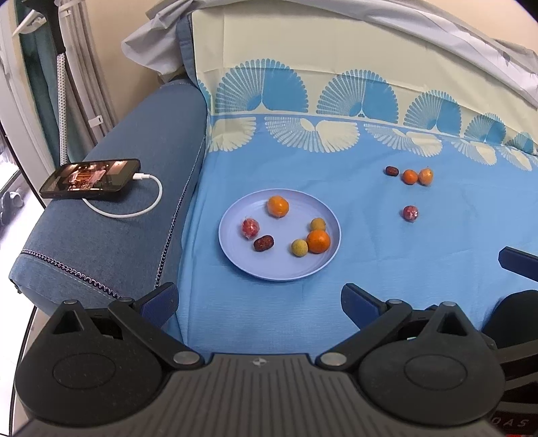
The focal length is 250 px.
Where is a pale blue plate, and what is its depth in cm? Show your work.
Pixel: (277, 263)
Edge pixels: (218, 235), (340, 235)
Span in the image = 340 − 218 = 122 px
Actual span ≈ 19.9 cm
Depth = focal length × actual span ÷ span in the image = 250 × 19.9 ÷ 122 = 40.8 cm
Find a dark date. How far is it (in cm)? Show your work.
Pixel: (266, 241)
Edge pixels: (253, 247), (273, 239)
Span in the image = √((273 − 253)² + (247 − 239)²) = 22 px
Actual span ≈ 3.3 cm
Depth = focal length × actual span ÷ span in the image = 250 × 3.3 ÷ 22 = 37.5 cm
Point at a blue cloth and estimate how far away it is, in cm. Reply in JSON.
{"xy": [475, 210], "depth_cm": 43.7}
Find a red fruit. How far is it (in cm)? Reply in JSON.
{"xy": [251, 226], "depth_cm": 40.7}
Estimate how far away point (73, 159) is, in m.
0.66
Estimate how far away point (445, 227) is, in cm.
41.6
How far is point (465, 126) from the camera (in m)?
0.65
